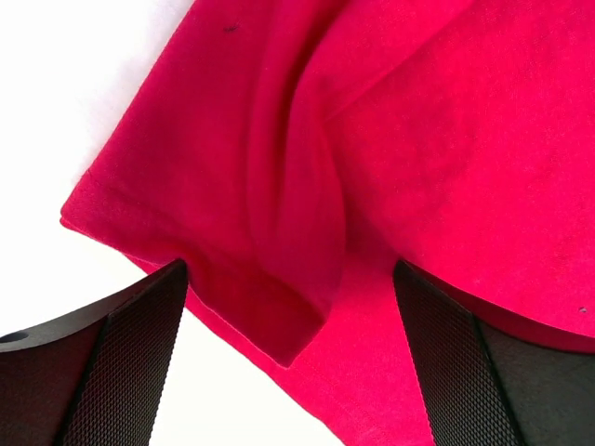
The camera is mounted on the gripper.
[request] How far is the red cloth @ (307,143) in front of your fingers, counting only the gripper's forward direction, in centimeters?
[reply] 1.6 cm
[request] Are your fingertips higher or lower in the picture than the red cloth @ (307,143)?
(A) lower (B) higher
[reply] A
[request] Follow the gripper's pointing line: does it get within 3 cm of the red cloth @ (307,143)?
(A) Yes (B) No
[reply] B
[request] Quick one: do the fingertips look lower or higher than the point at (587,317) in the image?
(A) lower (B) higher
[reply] B
